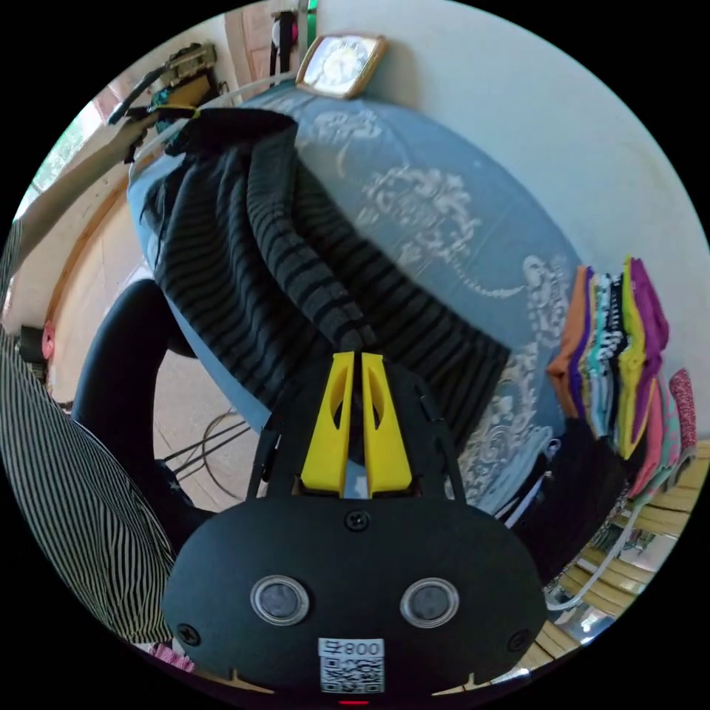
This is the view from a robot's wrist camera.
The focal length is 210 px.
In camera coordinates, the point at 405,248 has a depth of 338 mm.
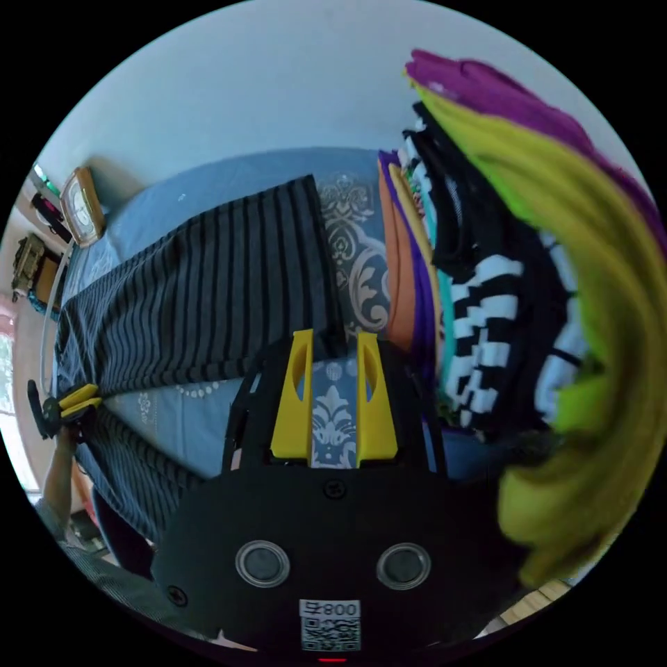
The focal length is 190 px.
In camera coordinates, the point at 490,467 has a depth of 183 mm.
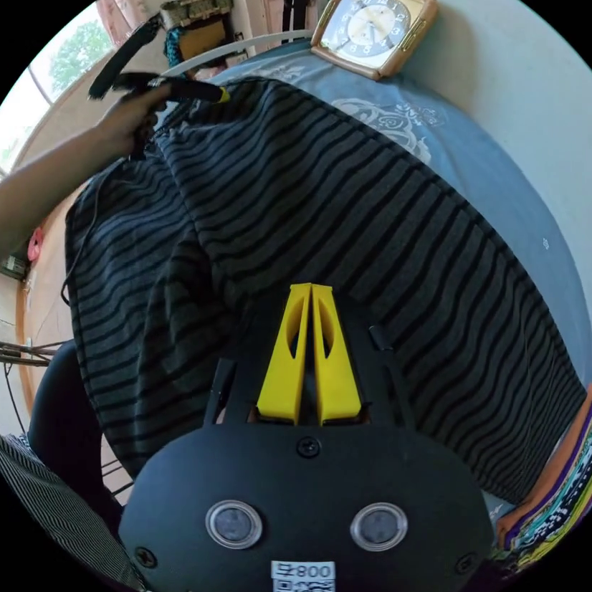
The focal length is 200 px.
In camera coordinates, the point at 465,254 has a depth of 188 mm.
